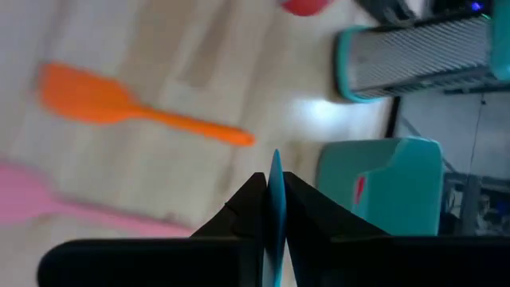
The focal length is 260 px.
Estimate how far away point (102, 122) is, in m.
0.218
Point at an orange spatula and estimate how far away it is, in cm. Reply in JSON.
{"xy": [120, 104], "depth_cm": 22.4}
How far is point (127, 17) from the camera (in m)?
0.226
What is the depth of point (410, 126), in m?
2.646
